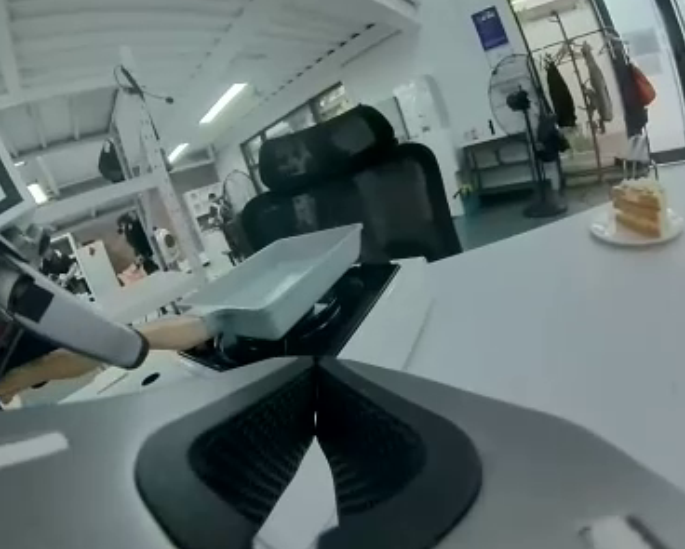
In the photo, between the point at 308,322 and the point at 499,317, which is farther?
the point at 499,317

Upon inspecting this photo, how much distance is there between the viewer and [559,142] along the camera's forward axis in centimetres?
221.6

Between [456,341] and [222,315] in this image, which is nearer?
[222,315]

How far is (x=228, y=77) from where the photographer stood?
288.4 cm

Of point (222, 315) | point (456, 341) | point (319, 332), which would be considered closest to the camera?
point (222, 315)

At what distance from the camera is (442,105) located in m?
2.848

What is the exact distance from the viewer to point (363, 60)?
309.7cm

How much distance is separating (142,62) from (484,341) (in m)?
3.297

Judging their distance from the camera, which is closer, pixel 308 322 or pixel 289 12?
pixel 308 322

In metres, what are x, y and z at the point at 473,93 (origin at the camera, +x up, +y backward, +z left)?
(1.979, -2.623, -1.542)

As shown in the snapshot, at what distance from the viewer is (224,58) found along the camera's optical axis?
214.3 cm

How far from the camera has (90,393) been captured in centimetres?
104.3

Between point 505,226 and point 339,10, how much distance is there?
2531 millimetres

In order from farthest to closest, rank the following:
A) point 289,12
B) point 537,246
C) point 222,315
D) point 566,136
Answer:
point 566,136 > point 289,12 > point 537,246 > point 222,315

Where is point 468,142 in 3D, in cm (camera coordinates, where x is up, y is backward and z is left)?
(146.8, -286.1, -147.9)

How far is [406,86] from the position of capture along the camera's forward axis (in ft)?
9.085

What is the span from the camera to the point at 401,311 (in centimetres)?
30.2

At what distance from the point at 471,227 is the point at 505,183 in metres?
0.836

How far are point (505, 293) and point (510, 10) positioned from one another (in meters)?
3.515

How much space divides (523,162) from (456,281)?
313.0cm

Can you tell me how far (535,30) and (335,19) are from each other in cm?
226.2

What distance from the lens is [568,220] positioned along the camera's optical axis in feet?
1.470

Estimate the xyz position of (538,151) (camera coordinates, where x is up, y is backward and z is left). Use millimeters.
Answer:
(1128, -2306, -1974)
